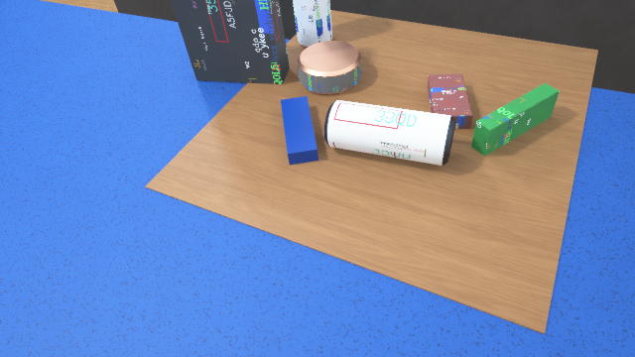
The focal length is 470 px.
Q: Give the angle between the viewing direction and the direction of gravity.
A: 44 deg
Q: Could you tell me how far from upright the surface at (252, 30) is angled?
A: 0 deg
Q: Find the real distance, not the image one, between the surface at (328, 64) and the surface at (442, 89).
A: 0.145 m
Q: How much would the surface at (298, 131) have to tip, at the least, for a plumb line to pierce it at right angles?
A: 0 deg
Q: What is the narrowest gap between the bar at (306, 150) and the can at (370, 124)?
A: 0.011 m
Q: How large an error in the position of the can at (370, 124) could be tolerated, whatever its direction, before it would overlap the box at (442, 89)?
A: 0.020 m
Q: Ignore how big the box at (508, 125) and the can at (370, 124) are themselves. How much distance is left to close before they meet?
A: 0.021 m
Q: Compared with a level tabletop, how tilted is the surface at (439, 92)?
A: 0 deg
